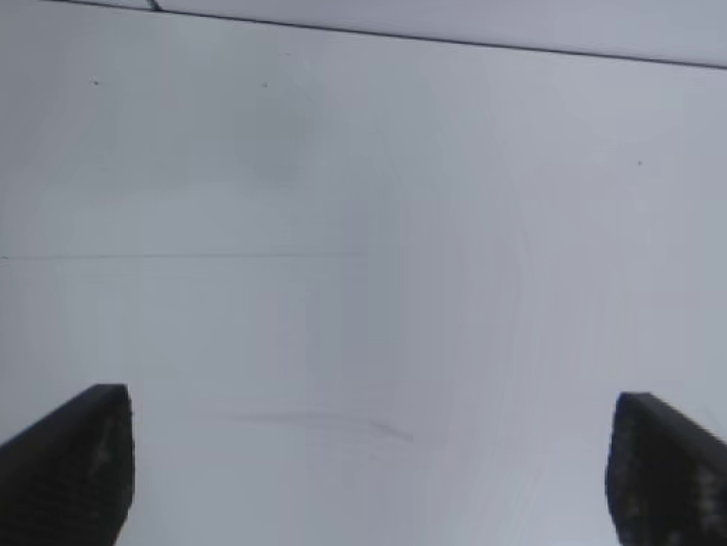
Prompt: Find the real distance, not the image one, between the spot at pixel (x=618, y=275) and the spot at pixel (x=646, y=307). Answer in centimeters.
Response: 1.8 centimeters.

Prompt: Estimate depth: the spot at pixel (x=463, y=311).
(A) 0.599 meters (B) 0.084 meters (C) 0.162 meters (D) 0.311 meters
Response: D

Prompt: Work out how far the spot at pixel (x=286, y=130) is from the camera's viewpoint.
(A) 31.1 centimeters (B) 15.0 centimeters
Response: A

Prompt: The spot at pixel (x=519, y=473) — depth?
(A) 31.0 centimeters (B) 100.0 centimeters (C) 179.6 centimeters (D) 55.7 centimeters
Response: A

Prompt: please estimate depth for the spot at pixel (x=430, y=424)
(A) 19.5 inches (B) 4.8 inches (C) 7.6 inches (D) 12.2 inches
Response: D

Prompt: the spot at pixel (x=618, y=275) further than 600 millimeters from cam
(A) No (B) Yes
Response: A

